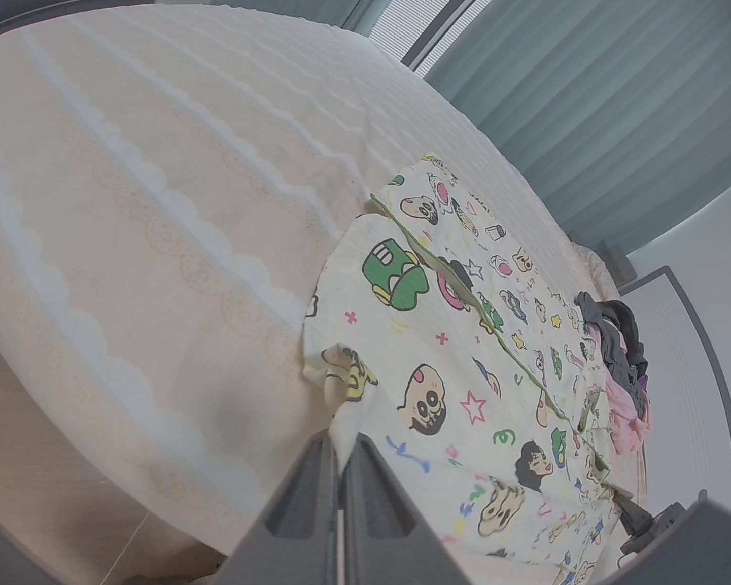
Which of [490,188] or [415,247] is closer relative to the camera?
[415,247]

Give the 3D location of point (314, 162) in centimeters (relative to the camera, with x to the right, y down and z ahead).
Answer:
(-4.2, -11.1, 20.9)

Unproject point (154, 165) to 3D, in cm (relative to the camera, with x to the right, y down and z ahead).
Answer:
(-12.4, -7.8, 11.9)

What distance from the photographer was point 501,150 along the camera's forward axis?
51.90 inches

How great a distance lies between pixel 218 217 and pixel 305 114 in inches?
7.40

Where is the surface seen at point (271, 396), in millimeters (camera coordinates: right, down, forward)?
(-41, 45, 106)

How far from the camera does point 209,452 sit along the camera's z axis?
0.084 meters

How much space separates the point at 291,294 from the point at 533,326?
30.2 centimetres

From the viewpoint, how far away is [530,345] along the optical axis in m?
0.270

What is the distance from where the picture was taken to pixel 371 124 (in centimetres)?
33.1

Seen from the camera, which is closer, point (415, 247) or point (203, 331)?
point (203, 331)

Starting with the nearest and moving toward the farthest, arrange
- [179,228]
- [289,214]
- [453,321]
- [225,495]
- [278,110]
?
[225,495], [179,228], [289,214], [453,321], [278,110]

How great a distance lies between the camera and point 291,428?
10.3 cm

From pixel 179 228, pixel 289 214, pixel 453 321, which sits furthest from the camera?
pixel 453 321

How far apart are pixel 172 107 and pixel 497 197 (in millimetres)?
609

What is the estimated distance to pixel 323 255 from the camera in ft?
0.529

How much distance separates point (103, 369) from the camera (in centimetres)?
7.3

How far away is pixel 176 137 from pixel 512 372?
1.078ft

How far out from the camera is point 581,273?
89.6 cm

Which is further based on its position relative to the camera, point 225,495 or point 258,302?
point 258,302

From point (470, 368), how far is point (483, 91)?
160.2 cm

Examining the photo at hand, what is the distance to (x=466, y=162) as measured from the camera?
538 millimetres

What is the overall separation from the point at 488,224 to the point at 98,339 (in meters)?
0.413
